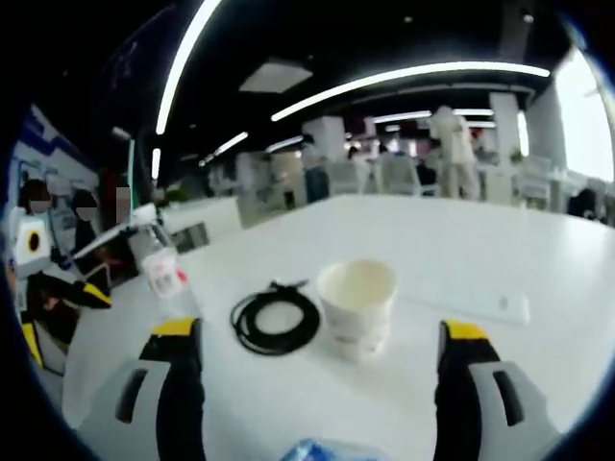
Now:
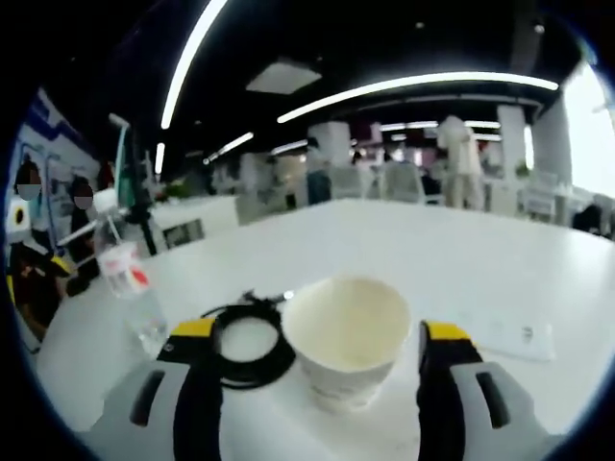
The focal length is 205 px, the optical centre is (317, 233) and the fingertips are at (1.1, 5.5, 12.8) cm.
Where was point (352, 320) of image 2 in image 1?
[360, 291]
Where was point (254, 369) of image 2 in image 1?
[286, 339]
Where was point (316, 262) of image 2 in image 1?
[324, 255]
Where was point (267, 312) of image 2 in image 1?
[291, 296]
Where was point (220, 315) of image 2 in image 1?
[252, 302]
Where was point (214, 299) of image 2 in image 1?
[241, 291]
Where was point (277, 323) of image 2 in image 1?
[301, 302]
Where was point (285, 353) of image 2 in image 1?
[309, 325]
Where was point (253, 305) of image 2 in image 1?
[277, 292]
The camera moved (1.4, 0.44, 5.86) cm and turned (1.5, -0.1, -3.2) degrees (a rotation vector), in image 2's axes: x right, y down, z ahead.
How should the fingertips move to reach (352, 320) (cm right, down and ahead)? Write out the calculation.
Match in image 1: (360, 291)
Lens distortion: too large to triangulate
Depth by eye ≈ 12.4 cm
Right of the camera ≈ 2.3 cm
Down from the camera ≈ 5.7 cm
Offset = (right, down, depth) - fingertips = (2.3, 5.7, 12.4) - (1.1, 5.5, 12.8) = (1.2, 0.2, -0.4) cm
Between the fingers? yes
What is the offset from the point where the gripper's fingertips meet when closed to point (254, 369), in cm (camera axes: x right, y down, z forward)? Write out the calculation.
Match in image 1: (286, 339)
Lens distortion: too large to triangulate
Depth by eye ≈ 13.3 cm
Right of the camera ≈ -5.2 cm
Down from the camera ≈ 11.1 cm
Offset = (right, down, depth) - fingertips = (-5.2, 11.1, 13.3) - (1.1, 5.5, 12.8) = (-6.3, 5.6, 0.5) cm
Between the fingers? no
